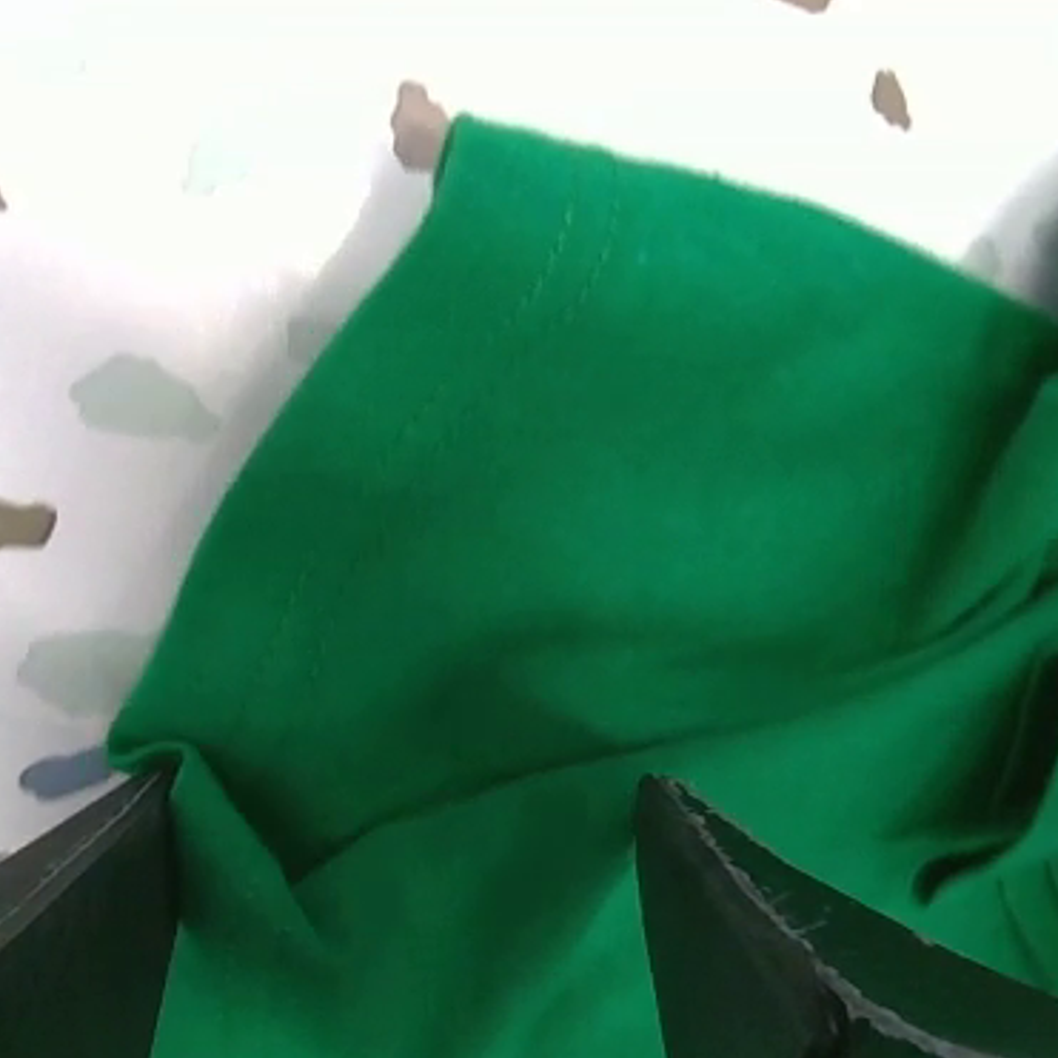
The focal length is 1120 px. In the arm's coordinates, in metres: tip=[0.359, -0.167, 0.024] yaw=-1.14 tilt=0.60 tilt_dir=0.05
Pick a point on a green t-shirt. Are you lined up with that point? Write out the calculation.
Green t-shirt: at (668, 477)
Going straight down, the gripper lands at: (395, 776)
Offset right in the image ≈ 0.038 m
Offset up in the image ≈ 0.041 m
Image right, in the arm's axes = (cos(yaw), sin(yaw)) = (cos(-1.14), sin(-1.14)) = (0.418, -0.909)
Image up, in the arm's axes = (-sin(yaw), cos(yaw)) = (0.909, 0.418)
Move = offset right × image right + offset up × image up = 0.038 × (0.418, -0.909) + 0.041 × (0.909, 0.418) = (0.053, -0.017) m
Target = tip + move = (0.359, -0.167) + (0.053, -0.017) = (0.412, -0.184) m
Distance to move = √(0.053² + (-0.017)²) = 0.056 m
Lined up (within 0.02 m)? 0.056 ≥ 0.02, so no
